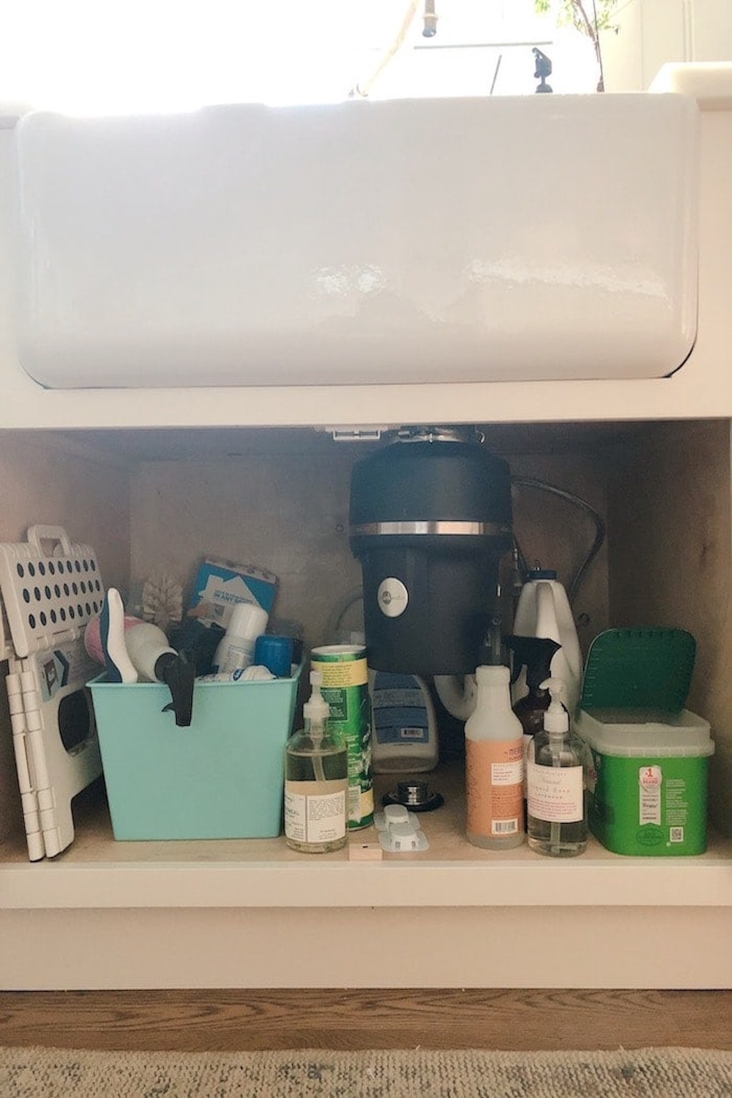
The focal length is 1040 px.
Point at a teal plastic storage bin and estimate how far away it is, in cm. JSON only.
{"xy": [194, 759], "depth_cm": 127.5}
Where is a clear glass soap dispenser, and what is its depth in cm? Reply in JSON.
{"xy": [315, 781], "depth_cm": 124.1}
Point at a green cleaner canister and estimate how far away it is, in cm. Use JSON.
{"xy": [350, 719], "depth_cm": 130.9}
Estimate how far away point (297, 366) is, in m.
1.157
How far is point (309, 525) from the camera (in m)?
1.790
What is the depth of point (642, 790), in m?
1.203
